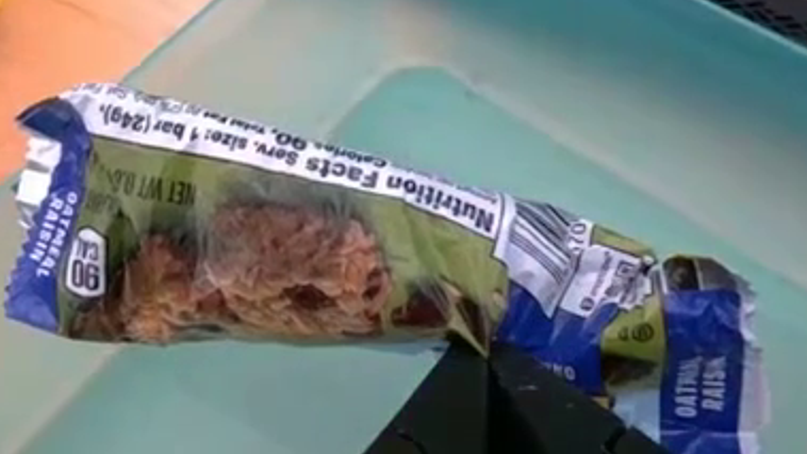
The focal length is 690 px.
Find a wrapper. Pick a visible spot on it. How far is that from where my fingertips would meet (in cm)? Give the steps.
Where the fingertips would meet: at (483, 366), depth ≈ 10.9 cm
Wrapper: at (226, 231), depth ≈ 9.9 cm
Ahead = object depth - fingertip depth = 9.9 - 10.9 = -1.0 cm
Right of the fingertips ≈ -3.8 cm
Down from the fingertips ≈ -2.1 cm
Total distance = √(ahead² + right² + down²) = √((-1.0)² + (-3.8)² + (-2.1)²) = 4.5 cm
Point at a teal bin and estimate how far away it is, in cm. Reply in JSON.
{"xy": [439, 35], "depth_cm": 24.0}
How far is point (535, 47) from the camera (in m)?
0.223
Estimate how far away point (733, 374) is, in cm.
10.4
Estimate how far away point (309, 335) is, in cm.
10.1
